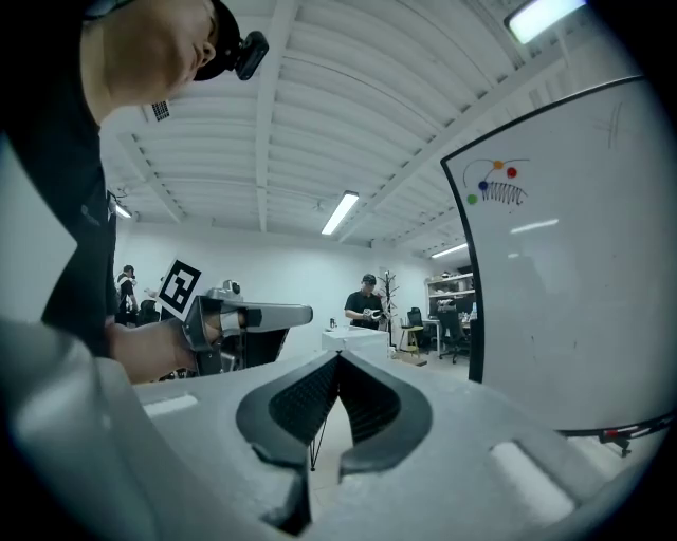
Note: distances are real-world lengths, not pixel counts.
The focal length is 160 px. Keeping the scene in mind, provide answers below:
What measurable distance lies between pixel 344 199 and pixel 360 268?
2114 millimetres

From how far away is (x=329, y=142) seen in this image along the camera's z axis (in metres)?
1.49

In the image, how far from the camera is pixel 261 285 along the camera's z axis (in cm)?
293.3

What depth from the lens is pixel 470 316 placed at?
2.90m

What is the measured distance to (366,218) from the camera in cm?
273.2

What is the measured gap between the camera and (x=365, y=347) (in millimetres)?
1039

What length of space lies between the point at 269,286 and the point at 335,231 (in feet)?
6.26

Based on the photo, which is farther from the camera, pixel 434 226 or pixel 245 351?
pixel 434 226

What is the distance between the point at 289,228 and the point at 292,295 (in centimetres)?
146.4

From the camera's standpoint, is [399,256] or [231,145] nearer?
[231,145]

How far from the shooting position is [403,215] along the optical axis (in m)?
2.94

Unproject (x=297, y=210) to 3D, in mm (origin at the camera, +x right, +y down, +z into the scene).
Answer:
(-778, -1139, 2821)

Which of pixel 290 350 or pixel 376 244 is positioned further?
pixel 376 244

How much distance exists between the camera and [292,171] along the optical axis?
190.6 cm

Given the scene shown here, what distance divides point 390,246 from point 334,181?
2.69 metres

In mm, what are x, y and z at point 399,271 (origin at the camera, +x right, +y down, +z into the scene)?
(1620, -22, 4186)

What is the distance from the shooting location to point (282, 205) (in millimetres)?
2629

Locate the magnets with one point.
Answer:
[483,188]
